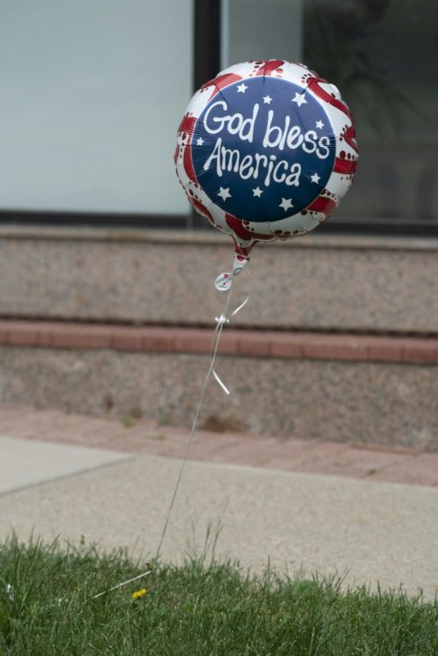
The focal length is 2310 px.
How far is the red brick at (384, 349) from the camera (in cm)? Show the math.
Endpoints: (367, 349), (402, 349)
Actual size ≈ 19.2 cm
Size in the image = 402 - 367 = 35 px
Depth = focal length * actual size / size in the image = 2310 * 19.2 / 35 = 1267.2 cm
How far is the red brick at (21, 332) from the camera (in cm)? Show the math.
Endpoints: (0, 333), (37, 333)
Actual size ≈ 22.6 cm
Size in the image = 37 - 0 = 37 px
Depth = focal length * actual size / size in the image = 2310 * 22.6 / 37 = 1411.0 cm
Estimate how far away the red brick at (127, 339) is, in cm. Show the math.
Endpoints: (110, 339), (145, 339)
Actual size ≈ 20.6 cm
Size in the image = 145 - 110 = 35 px
Depth = focal length * actual size / size in the image = 2310 * 20.6 / 35 = 1359.6 cm
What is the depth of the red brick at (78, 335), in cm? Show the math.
Endpoints: (51, 334), (112, 337)
Actual size ≈ 36.6 cm
Size in the image = sqrt((112 - 51)^2 + (337 - 334)^2) = 61 px
Depth = focal length * actual size / size in the image = 2310 * 36.6 / 61 = 1386.0 cm
